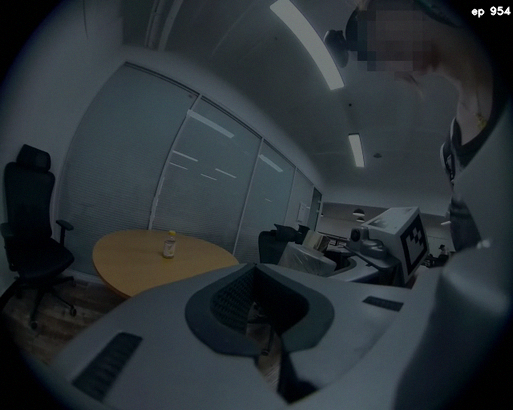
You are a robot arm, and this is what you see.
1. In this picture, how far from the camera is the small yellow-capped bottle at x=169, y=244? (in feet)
2.0 feet
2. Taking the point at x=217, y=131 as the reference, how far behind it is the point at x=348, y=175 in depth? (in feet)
6.7 feet
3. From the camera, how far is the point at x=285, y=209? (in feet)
7.9 feet
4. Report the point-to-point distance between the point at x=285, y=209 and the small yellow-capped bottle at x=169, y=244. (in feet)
6.9 feet
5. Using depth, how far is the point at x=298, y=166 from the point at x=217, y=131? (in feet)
6.2 feet
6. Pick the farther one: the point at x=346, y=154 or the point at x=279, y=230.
The point at x=346, y=154
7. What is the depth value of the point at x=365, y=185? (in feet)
10.1 feet
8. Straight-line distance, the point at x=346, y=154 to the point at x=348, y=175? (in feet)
2.9 feet
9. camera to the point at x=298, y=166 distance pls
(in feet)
8.4 feet
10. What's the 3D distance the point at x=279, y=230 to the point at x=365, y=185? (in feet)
12.9 feet
